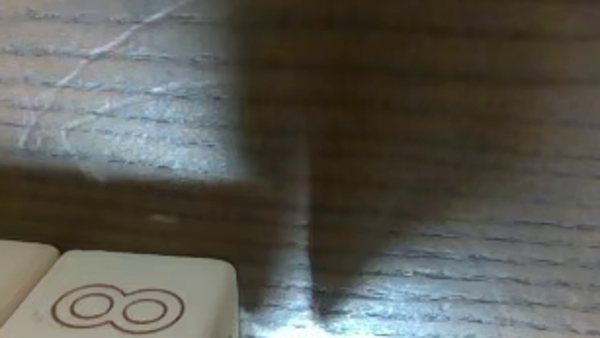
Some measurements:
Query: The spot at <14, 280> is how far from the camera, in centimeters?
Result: 9.4
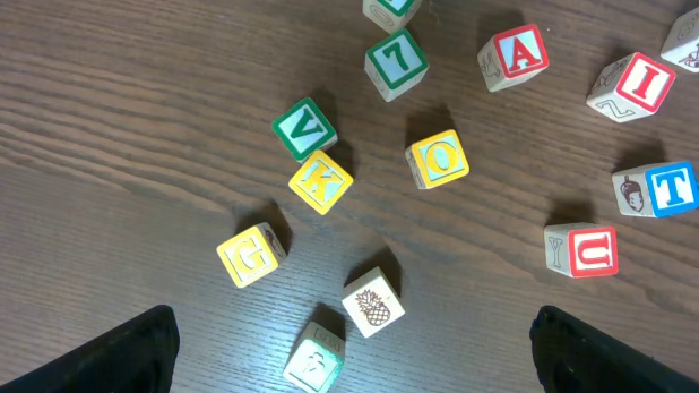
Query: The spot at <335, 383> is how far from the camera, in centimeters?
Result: 26.0
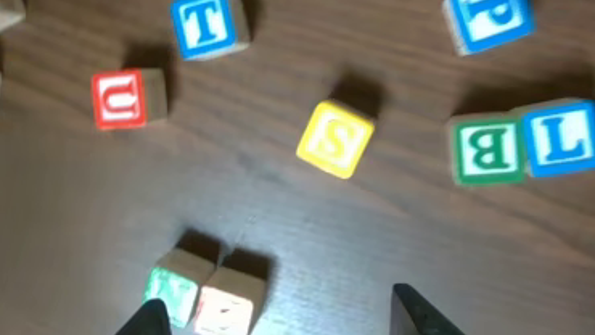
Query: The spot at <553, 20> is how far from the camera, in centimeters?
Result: 26.0
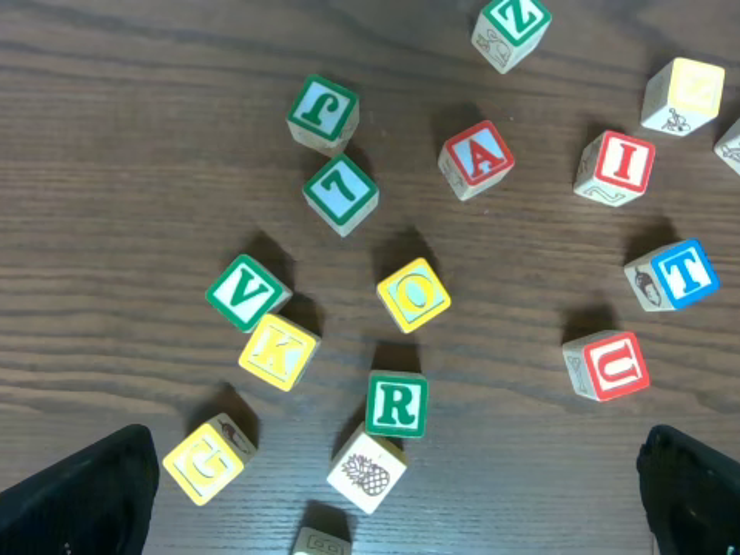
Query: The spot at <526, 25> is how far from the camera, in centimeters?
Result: 27.3
